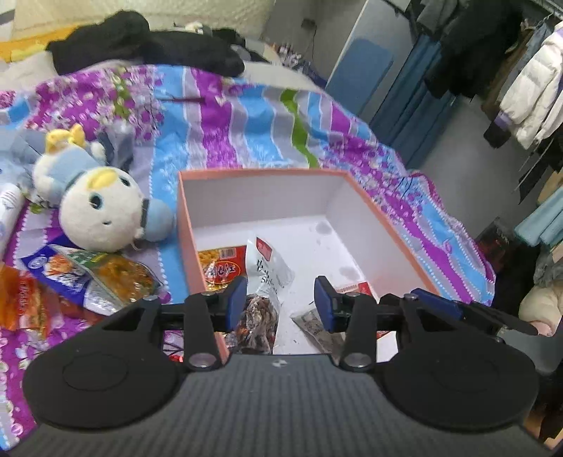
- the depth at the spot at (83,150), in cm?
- 31.9cm
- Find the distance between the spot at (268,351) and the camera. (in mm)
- 291mm
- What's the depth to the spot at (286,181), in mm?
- 437mm
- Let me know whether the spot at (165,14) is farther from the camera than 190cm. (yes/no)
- no
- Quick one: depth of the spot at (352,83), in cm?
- 155.7cm
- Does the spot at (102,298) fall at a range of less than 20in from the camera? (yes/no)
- yes
